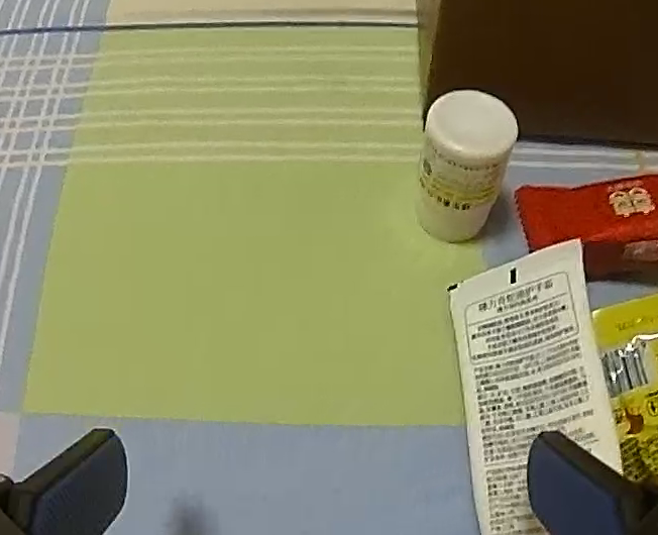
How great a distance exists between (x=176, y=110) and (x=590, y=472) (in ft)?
0.706

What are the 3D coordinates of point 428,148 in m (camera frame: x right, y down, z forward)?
(0.030, -0.036, 0.224)

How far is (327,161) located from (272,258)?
45 mm

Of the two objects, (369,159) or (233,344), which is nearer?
(233,344)

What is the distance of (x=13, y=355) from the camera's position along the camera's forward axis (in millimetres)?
227

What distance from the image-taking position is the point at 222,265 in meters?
0.246

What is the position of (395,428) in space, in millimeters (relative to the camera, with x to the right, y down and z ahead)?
(19, 47, 218)

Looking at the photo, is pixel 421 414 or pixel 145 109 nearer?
pixel 421 414

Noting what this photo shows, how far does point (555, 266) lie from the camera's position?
8.51 inches

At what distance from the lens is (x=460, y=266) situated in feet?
0.812

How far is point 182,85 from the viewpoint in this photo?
0.942ft

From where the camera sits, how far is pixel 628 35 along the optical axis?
226mm

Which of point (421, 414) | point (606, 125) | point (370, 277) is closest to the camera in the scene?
point (421, 414)

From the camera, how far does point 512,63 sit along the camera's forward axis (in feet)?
0.793

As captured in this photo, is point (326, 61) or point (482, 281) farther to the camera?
point (326, 61)

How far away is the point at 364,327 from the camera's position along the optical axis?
0.235 metres

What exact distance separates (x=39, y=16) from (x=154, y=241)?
13.8 centimetres

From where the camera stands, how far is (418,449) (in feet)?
0.705

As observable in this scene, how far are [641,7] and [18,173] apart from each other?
22.5cm

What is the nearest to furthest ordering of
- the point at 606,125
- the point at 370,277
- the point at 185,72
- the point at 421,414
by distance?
1. the point at 421,414
2. the point at 370,277
3. the point at 606,125
4. the point at 185,72

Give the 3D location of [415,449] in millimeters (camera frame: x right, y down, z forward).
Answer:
(25, 53, 215)

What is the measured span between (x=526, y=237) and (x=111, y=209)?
144mm

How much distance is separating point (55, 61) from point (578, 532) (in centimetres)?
27.1
